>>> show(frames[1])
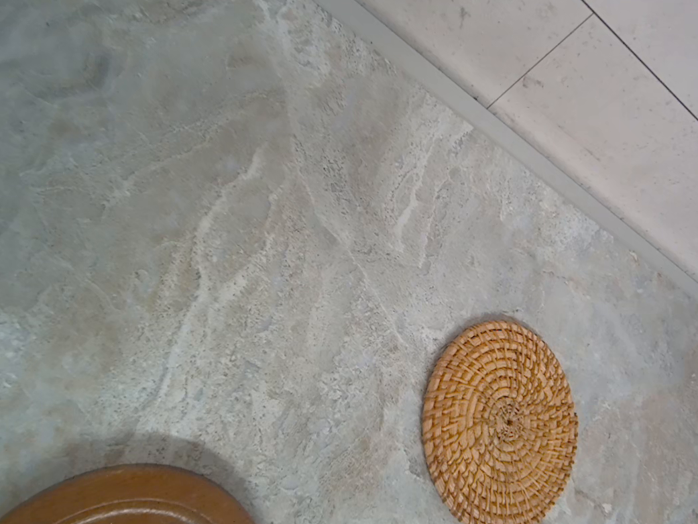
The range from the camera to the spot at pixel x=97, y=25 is twenty-one centimetres.
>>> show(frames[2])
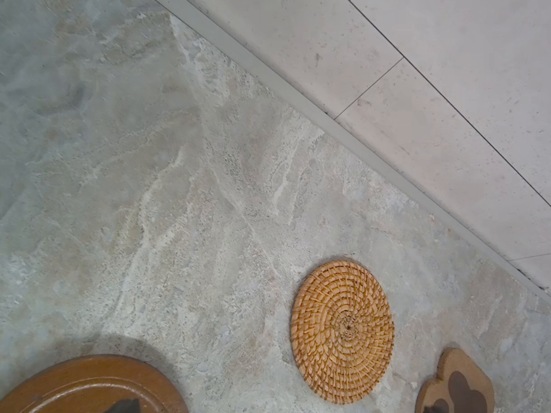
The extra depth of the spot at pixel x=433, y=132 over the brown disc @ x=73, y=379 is fifteen centimetres.
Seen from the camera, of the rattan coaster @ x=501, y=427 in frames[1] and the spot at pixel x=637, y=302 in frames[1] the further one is the spot at pixel x=637, y=302 in frames[1].
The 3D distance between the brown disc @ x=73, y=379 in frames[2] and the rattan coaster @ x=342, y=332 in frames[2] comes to eighteen centimetres.
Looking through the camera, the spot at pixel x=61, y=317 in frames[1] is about eighteen centimetres away.
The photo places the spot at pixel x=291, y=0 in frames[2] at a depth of twenty-six centimetres.
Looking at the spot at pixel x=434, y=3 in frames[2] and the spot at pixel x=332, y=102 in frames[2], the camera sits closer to the spot at pixel x=434, y=3 in frames[2].
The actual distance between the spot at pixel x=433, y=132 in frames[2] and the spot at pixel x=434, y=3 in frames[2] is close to eleven centimetres.
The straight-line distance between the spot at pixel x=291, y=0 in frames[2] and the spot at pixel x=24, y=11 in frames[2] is eighteen centimetres.
